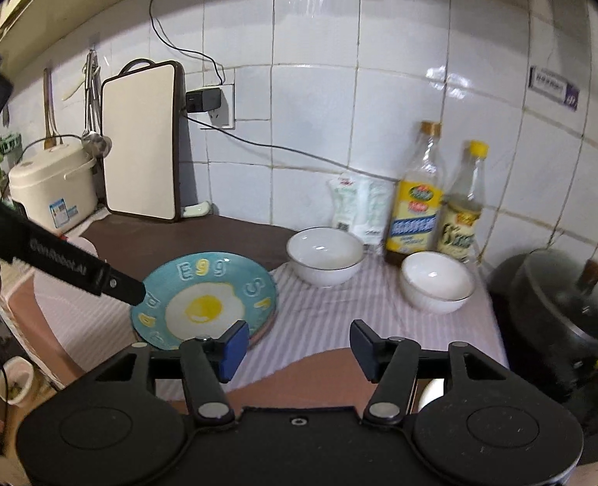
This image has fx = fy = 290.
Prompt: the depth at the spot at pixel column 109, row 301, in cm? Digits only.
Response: 40.3

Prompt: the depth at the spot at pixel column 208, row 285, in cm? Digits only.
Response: 41.7

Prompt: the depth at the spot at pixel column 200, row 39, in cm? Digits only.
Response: 45.7

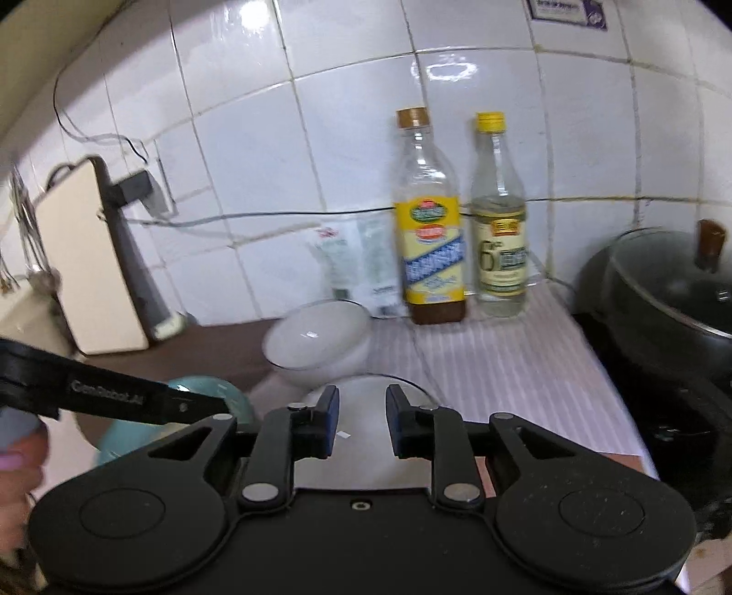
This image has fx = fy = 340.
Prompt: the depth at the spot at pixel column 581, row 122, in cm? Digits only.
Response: 32.0

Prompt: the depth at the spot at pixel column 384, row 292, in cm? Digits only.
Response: 43.8

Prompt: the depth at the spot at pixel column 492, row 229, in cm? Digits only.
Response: 35.9

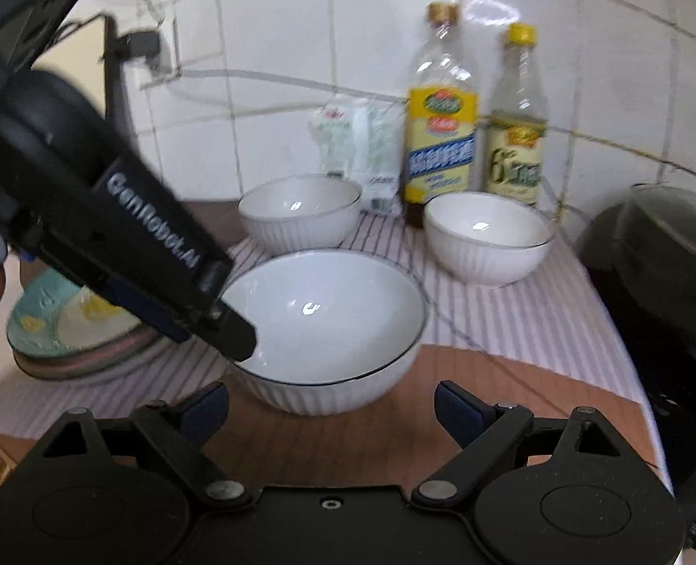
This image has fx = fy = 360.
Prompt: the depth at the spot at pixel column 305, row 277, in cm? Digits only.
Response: 24.9

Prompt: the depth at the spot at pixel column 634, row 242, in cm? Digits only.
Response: 25.6

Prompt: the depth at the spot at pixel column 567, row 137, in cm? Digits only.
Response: 36.8

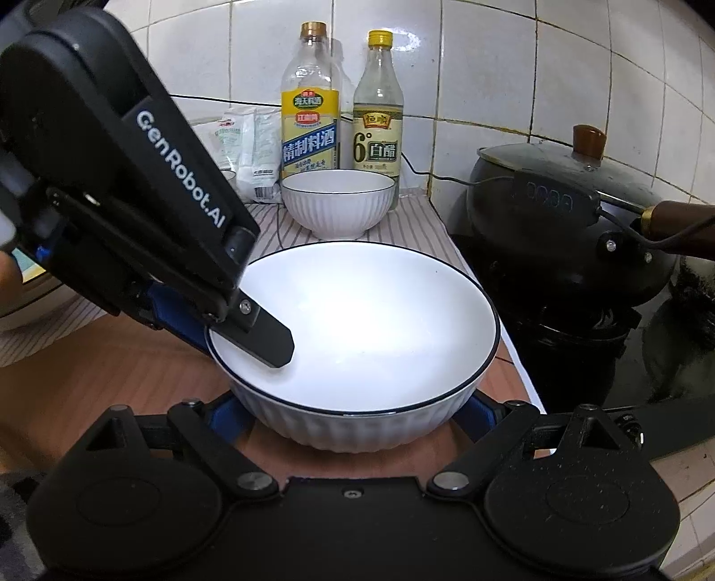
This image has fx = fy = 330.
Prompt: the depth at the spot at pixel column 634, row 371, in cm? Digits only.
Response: 26.7

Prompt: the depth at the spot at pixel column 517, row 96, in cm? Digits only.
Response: 38.0

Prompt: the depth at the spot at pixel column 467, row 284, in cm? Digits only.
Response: 14.3

